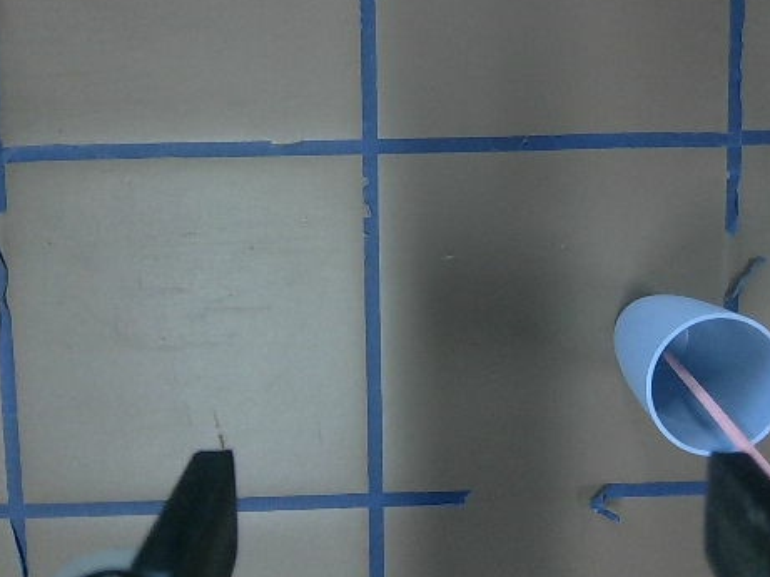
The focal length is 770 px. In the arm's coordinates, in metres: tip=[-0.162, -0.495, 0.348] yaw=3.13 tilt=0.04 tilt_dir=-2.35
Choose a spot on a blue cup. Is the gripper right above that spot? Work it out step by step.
Blue cup: pixel (732, 355)
Going straight down, the gripper lands at: (409, 237)
Gap right in the image ≈ 0.196 m
Gap up in the image ≈ -0.067 m
Image right, in the arm's axes = (cos(yaw), sin(yaw)) = (cos(3.13), sin(3.13)) = (-1.000, 0.012)
Image up, in the arm's axes = (-sin(yaw), cos(yaw)) = (-0.012, -1.000)
Move = gap right × image right + gap up × image up = 0.196 × (-1.000, 0.012) + (-0.067) × (-0.012, -1.000) = (-0.195, 0.069) m
Goal = tip + move = (-0.162, -0.495) + (-0.195, 0.069) = (-0.357, -0.426) m
Length of the move = √((-0.195)² + 0.069²) = 0.207 m
Lined up (within 0.02 m)? 0.207 ≥ 0.02, so no
